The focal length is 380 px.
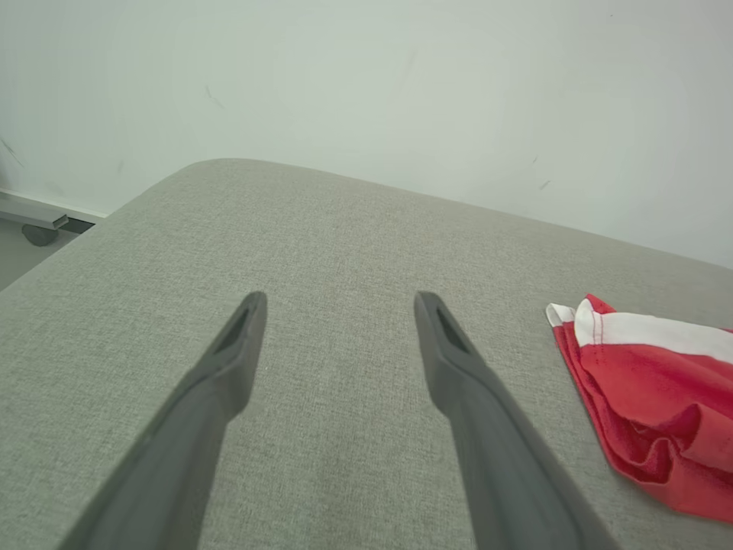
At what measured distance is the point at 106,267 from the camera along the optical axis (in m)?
0.249

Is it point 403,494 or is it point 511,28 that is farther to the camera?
point 511,28

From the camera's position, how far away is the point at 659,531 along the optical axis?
0.181m

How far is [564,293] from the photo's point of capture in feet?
1.005

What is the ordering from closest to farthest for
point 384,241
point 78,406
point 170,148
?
point 78,406 < point 384,241 < point 170,148

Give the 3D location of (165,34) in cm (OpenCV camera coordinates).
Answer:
(-30.7, -36.8, 51.9)

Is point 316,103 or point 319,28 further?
point 316,103

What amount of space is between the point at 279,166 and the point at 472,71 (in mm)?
309

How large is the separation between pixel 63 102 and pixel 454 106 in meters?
0.667

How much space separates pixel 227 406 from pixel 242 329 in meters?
0.018

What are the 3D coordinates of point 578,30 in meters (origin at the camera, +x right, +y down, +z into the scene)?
(0.277, -0.320, 0.486)

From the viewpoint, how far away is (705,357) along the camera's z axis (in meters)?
0.233

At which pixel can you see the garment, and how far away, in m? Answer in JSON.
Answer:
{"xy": [689, 389], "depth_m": 0.214}

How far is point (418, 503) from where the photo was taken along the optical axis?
171 millimetres

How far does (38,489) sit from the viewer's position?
14.5 cm

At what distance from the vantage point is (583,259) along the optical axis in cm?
36.8

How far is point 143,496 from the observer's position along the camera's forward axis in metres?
0.052

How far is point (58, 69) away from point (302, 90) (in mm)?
428
